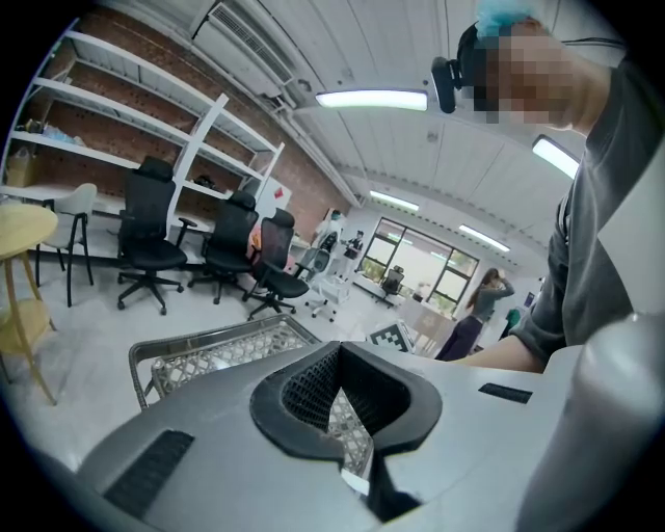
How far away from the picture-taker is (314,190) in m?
3.622

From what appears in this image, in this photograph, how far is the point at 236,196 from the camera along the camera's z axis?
5.196ft

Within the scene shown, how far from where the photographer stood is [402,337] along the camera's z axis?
24.2 centimetres

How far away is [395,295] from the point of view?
182.90 inches

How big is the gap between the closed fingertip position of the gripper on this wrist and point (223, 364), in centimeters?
45.5

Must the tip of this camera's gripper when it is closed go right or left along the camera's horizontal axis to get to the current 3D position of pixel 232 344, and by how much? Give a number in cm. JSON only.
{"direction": "left", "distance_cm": 34.2}

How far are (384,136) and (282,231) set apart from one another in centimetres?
214.3

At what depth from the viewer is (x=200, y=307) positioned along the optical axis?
1.187m

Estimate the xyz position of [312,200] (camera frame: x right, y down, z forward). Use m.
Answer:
(-0.604, -1.600, 3.702)

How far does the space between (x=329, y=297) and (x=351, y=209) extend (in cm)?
421.4

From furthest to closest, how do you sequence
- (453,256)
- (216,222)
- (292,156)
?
1. (453,256)
2. (292,156)
3. (216,222)

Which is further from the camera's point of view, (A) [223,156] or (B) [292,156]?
(B) [292,156]

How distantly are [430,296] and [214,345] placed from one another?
17.658 ft

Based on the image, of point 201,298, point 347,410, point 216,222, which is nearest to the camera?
point 347,410

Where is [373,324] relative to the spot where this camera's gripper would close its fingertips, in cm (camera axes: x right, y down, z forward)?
(68.3, 107.8, 270.0)

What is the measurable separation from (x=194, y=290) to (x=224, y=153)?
75.17 inches

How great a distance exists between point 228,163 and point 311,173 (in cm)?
201.9

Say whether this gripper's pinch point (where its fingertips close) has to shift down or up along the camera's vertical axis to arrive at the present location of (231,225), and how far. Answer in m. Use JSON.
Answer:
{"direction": "up", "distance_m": 0.510}

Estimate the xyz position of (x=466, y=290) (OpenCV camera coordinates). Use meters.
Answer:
(3.961, 0.793, 4.004)

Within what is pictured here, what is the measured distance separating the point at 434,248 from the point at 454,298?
1707 millimetres

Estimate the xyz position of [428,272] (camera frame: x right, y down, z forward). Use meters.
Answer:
(2.906, 0.258, 4.573)

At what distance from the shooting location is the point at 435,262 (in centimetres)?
448.7

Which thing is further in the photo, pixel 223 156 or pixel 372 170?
pixel 372 170

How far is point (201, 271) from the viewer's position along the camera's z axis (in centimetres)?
167.2

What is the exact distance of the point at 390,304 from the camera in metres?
4.632

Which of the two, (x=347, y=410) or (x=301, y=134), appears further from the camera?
(x=301, y=134)

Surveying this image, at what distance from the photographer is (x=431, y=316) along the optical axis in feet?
7.069
